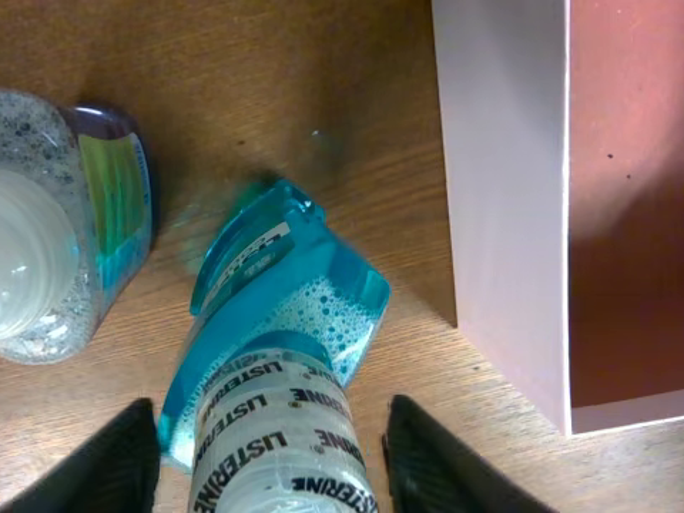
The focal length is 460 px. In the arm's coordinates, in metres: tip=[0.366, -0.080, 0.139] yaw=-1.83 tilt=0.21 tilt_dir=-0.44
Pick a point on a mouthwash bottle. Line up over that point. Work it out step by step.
Mouthwash bottle: at (292, 294)
Spot straight below the gripper: (263, 251)
Error right in the image ≈ 0.006 m
Error up in the image ≈ 0.020 m (measured in the arm's xy plane; from this camera angle, the point appears below the landing spot)
Image right, in the arm's axes = (cos(yaw), sin(yaw)) = (cos(-1.83), sin(-1.83)) = (-0.256, -0.967)
Image up, in the arm's axes = (-sin(yaw), cos(yaw)) = (0.967, -0.256)
Move = error right * image right + error up * image up = 0.006 * (-0.256, -0.967) + 0.020 * (0.967, -0.256) = (0.018, -0.011) m
Goal = tip + move = (0.366, -0.080) + (0.018, -0.011) = (0.384, -0.091) m
Length of the move = sqrt(0.018^2 + (-0.011)^2) = 0.021 m
Lined up before moving (within 0.02 m)? 0.021 >= 0.02, so no
